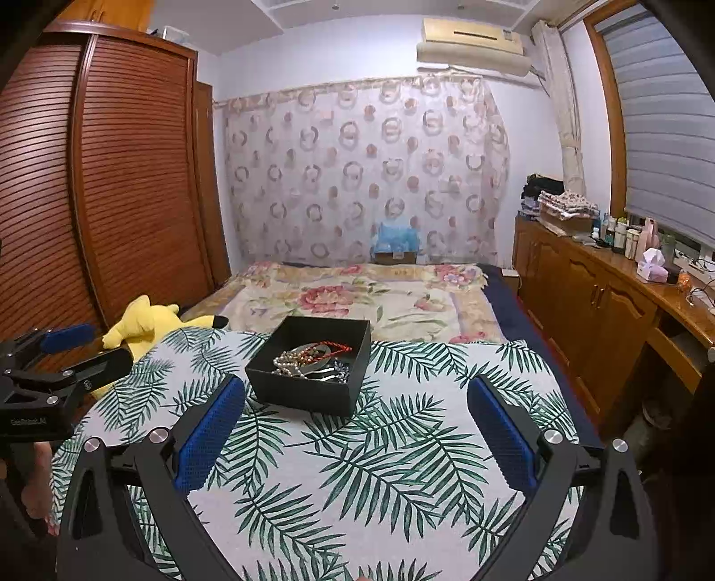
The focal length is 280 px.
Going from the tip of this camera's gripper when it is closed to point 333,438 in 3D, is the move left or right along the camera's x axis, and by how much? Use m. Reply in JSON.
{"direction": "left", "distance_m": 0.026}

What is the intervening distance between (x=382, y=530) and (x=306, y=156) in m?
2.244

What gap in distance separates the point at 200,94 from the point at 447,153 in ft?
6.819

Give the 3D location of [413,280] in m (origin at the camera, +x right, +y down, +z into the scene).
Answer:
(0.287, -0.106, 1.365)

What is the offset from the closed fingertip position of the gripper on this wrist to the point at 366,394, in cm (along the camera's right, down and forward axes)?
(1.2, 7.9, 20.1)

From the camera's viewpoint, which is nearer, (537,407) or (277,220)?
(537,407)

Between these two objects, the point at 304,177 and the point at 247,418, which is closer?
the point at 247,418

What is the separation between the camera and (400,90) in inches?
63.54

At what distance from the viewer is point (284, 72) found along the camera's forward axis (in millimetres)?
1632

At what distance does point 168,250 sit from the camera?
3.442 feet

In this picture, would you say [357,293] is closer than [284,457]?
No

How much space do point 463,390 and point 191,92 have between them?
170.2 cm

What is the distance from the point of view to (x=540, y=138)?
1.544 m

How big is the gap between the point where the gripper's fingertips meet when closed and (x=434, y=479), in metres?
0.176

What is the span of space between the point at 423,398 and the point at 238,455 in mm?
226

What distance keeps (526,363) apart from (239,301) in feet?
3.776

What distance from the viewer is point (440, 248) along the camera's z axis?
208.8 cm

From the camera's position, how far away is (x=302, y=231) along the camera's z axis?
7.228 feet

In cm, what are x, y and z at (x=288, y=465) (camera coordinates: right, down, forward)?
(-6.9, 16.8, 24.1)

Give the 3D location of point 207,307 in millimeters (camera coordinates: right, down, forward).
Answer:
(-659, 25, 1100)

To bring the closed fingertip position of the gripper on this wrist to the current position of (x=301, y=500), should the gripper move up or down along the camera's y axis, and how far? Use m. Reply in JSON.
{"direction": "down", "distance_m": 0.149}

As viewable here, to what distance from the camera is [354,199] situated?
6.722 ft

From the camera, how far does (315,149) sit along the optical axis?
1.903 m

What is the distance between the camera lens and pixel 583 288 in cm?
106.4

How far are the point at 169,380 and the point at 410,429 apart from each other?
1.204 ft

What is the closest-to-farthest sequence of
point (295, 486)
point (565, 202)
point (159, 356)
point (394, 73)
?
point (295, 486), point (159, 356), point (565, 202), point (394, 73)

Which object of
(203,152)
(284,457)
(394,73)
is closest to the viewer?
(284,457)
